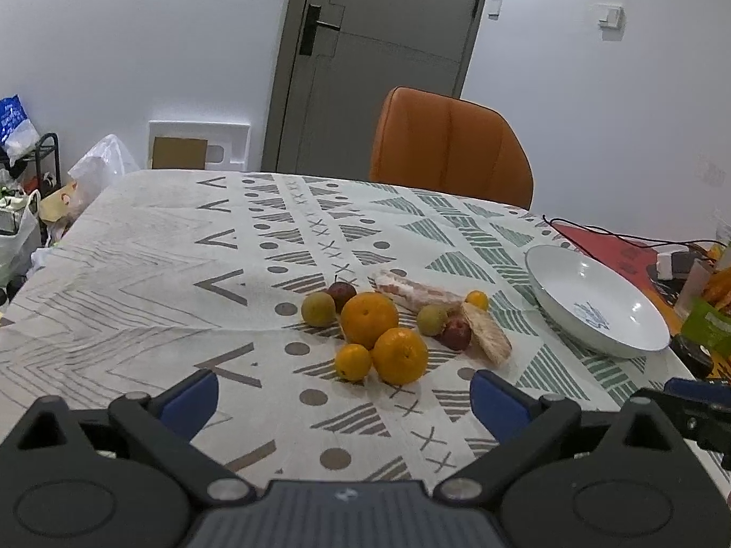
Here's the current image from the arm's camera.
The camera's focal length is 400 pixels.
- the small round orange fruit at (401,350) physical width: 3.6 cm
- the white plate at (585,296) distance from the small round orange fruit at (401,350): 31.2 cm
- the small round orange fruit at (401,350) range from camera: 25.1 cm
